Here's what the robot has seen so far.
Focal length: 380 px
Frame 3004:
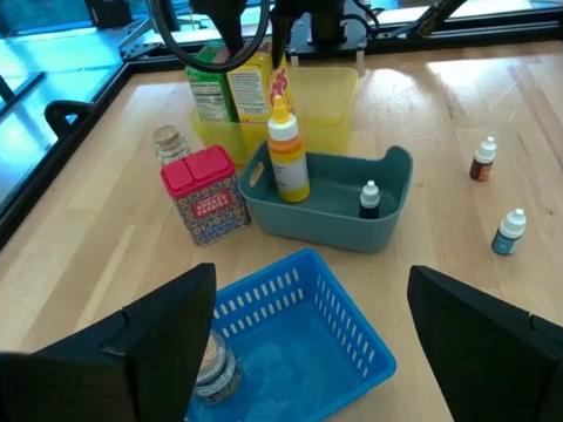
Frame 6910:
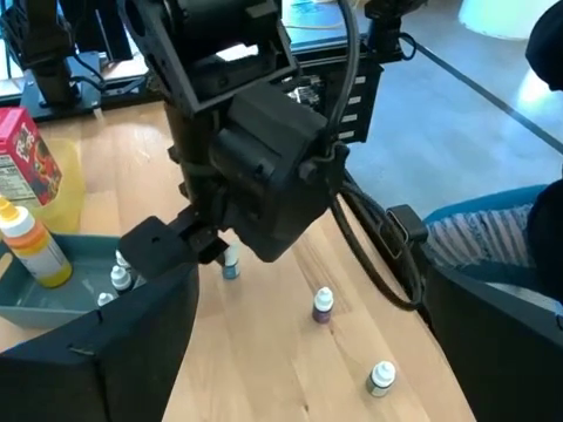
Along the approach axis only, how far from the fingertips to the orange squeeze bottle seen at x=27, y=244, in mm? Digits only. 230
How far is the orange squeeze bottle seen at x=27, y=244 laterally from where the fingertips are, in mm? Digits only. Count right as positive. -247
